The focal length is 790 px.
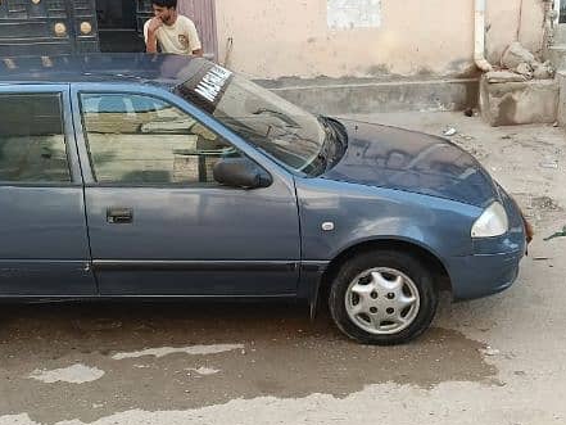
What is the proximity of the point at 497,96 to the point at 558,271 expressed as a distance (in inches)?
135

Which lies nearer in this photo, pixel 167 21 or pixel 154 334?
pixel 154 334

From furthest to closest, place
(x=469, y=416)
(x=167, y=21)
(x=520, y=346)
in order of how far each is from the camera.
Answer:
(x=167, y=21), (x=520, y=346), (x=469, y=416)

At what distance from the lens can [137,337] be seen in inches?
178

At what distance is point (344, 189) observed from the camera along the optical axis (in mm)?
4044

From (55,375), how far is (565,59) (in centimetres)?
627

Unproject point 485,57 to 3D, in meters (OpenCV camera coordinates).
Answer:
(2.21, -1.69, 8.68)

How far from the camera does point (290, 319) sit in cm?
467

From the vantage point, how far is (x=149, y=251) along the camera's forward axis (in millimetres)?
4122

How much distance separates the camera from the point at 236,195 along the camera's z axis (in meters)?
4.03

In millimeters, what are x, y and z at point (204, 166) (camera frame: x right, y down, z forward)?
(-405, -239, 4083)

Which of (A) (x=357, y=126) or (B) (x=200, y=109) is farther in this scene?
(A) (x=357, y=126)

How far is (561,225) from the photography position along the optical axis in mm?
5985

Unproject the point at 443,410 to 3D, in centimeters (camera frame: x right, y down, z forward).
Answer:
(75, 92, 371)

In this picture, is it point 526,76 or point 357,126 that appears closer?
point 357,126

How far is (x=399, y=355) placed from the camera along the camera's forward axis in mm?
4223

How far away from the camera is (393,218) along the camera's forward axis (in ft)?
13.2

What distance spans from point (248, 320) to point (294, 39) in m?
4.78

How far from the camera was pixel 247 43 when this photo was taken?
8.73m

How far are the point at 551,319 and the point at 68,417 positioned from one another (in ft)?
8.94

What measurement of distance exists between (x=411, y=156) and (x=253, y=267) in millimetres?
1171

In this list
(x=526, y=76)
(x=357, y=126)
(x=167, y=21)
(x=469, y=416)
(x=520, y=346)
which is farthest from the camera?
(x=526, y=76)

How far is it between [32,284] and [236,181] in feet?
4.22
